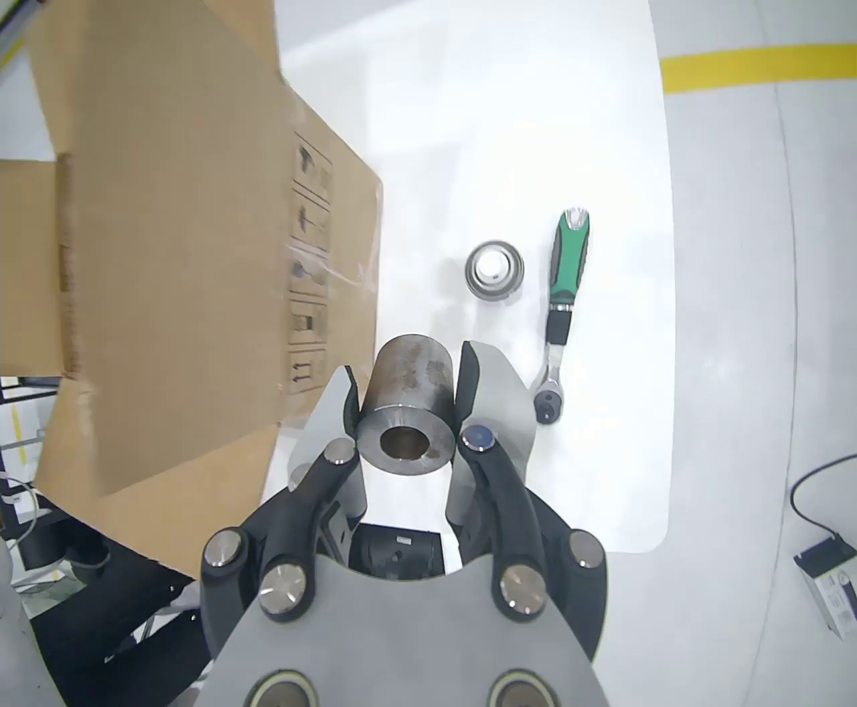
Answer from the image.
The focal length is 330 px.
Q1. Measure longest side of the short steel cylinder.
A1. 5.3 cm.

Q2. which is nearer, the small can or the counter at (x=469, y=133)
A2. The small can.

Q3. open gripper how much for the short steel cylinder?
A3. 3.1 cm.

Q4. Tell me the distance from the viewpoint to the ratchet.
A4. 30.1 cm.

